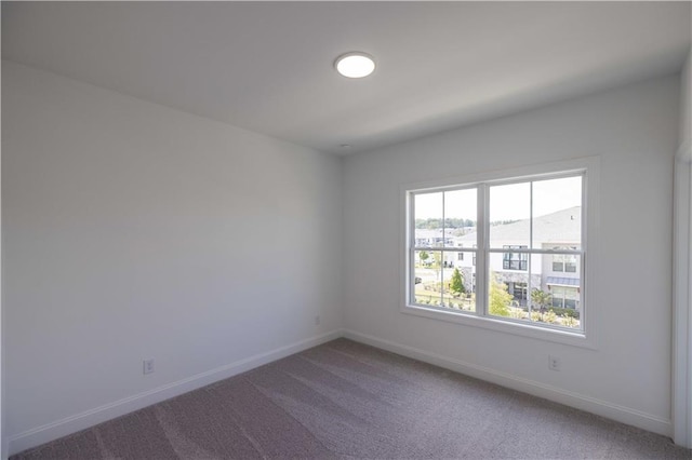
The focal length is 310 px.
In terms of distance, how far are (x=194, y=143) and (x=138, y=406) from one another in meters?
2.32

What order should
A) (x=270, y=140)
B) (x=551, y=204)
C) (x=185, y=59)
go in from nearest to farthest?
1. (x=185, y=59)
2. (x=551, y=204)
3. (x=270, y=140)

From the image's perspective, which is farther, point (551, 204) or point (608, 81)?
point (551, 204)

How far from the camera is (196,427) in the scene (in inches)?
93.4

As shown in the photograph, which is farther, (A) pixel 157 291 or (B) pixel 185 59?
(A) pixel 157 291

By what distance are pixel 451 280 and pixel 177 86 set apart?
320cm

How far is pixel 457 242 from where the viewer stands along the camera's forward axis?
3.52 metres

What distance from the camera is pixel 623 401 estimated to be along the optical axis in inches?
94.9

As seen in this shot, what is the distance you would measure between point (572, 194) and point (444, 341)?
1.90 m

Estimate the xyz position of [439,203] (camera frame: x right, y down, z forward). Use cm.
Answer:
(109, -31, 366)

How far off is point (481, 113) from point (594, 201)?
1.20 meters

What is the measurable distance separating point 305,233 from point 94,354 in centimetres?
232

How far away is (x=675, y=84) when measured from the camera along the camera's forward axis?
2234mm

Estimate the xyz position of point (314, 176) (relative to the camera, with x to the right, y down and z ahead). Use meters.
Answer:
(-0.42, -0.70, 4.12)

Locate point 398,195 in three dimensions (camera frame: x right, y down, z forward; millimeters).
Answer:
(646, -419, 3875)

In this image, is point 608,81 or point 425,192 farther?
point 425,192

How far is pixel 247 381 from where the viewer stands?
3.10 meters

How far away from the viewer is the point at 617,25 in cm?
172

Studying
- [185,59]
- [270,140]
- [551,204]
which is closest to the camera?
[185,59]

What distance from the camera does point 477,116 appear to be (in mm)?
2990

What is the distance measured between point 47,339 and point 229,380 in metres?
1.50

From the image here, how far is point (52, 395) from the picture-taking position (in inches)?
87.3

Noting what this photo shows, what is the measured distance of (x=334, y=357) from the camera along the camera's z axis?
12.1 feet
